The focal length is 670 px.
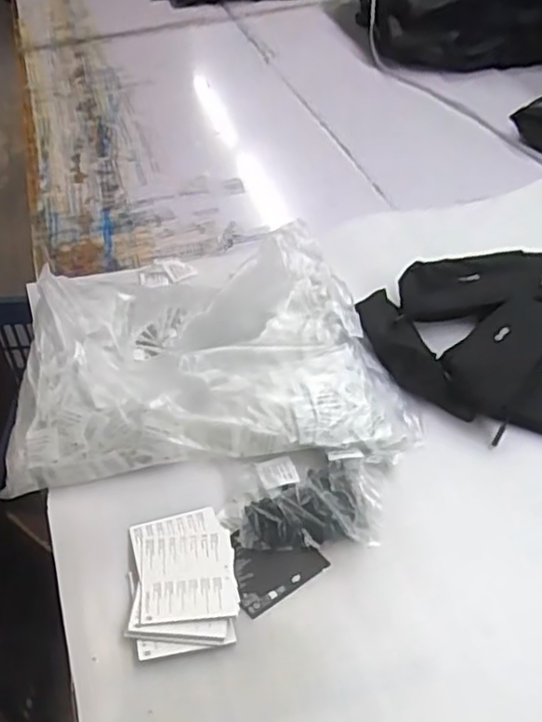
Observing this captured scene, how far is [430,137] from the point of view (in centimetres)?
151.1

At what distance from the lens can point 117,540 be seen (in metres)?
0.671

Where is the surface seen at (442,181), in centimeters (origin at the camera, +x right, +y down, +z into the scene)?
(32.0, -33.2, 138.3)

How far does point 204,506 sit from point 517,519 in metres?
0.328

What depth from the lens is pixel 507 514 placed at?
721 millimetres

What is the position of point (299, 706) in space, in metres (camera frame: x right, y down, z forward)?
(0.023, 0.296, 0.544)

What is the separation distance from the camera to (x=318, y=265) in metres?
0.963

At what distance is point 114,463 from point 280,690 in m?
0.303

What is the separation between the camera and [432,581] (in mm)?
652

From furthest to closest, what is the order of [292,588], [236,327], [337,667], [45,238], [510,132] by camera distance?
[510,132] → [45,238] → [236,327] → [292,588] → [337,667]

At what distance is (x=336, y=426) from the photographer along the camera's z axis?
2.482 ft

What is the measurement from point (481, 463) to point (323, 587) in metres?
0.246

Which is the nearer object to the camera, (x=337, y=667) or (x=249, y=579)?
(x=337, y=667)

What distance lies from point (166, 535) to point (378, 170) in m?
1.061

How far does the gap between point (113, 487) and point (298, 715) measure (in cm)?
31.3

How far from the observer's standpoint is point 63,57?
76.73 inches

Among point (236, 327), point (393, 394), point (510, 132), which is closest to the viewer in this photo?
point (393, 394)

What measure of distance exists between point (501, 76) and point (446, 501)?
1.183 m

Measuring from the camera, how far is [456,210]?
122.8 cm

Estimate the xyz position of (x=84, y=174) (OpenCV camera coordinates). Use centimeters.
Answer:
(-38.0, -36.5, 136.2)

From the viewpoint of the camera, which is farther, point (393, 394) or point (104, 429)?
point (393, 394)

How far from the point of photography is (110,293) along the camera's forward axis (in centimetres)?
92.8
